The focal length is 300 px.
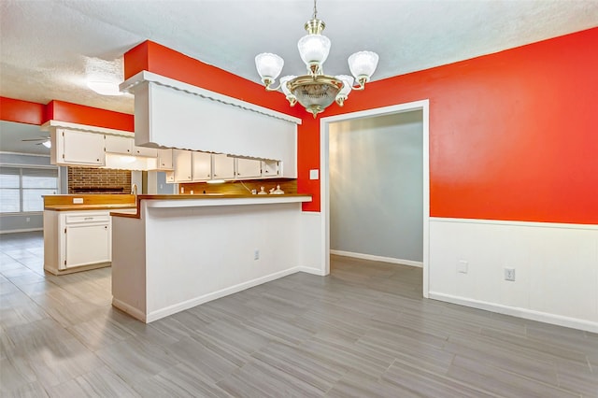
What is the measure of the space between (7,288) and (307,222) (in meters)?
3.69

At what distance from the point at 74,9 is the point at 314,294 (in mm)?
3220

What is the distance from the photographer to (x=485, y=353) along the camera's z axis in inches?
81.0

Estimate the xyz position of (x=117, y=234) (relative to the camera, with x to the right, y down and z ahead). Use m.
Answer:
(-1.78, 0.35, 2.91)

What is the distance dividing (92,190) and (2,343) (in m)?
6.68

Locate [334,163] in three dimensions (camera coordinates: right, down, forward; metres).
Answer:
(0.65, -0.63, 5.36)

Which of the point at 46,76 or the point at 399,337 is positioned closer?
the point at 399,337

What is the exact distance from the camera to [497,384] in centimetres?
173

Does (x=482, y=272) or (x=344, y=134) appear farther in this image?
(x=344, y=134)

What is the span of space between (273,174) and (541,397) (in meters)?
3.40

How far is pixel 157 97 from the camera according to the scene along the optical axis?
258 centimetres

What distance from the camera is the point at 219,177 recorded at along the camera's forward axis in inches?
202

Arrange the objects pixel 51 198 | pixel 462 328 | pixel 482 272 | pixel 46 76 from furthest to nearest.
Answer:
pixel 51 198, pixel 46 76, pixel 482 272, pixel 462 328

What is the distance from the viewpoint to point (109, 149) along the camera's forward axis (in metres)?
4.84

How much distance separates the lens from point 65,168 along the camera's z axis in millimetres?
7980

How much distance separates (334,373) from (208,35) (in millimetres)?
2729

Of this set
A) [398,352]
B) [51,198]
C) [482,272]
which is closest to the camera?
[398,352]

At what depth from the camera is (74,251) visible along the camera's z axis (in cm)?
418

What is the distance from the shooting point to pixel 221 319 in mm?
2607

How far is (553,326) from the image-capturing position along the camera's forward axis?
98.0 inches

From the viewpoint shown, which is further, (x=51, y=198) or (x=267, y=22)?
(x=51, y=198)

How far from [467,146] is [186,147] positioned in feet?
9.04

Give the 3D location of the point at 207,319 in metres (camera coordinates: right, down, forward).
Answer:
(-0.81, 1.06, 2.63)
